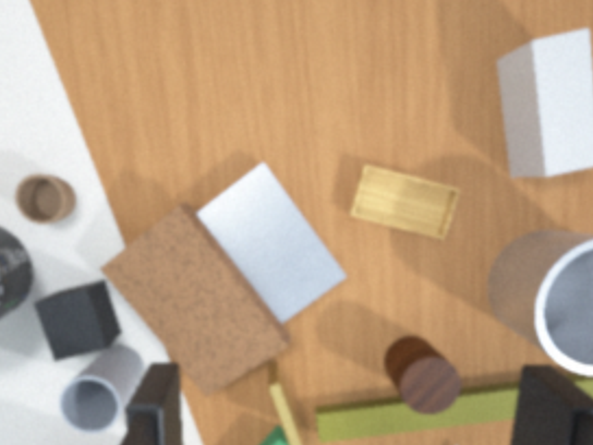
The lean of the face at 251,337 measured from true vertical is 78 degrees.
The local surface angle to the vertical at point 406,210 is 90 degrees.
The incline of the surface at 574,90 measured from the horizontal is 0 degrees.
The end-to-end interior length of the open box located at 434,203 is 7 cm.
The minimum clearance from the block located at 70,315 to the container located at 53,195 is 5 cm.
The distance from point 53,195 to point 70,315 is 9 cm.
